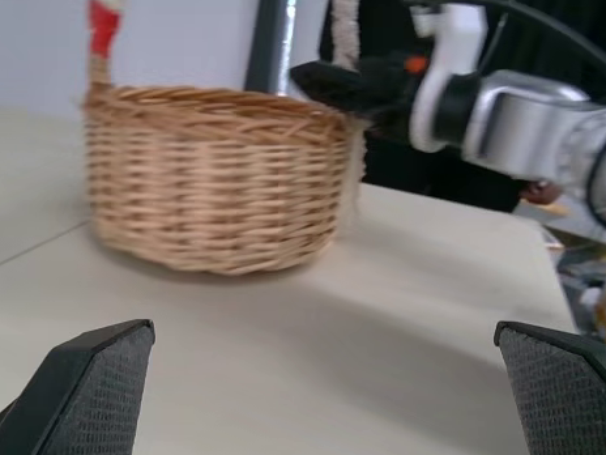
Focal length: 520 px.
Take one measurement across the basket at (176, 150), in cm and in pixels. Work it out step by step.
Physical size: about 19.7 cm
Edge pixels: (85, 97), (329, 240)
Apparent size = sqrt((329 - 85)^2 + (240 - 97)^2) = 283 px
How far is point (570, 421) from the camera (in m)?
0.078
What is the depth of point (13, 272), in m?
0.337
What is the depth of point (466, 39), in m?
0.308
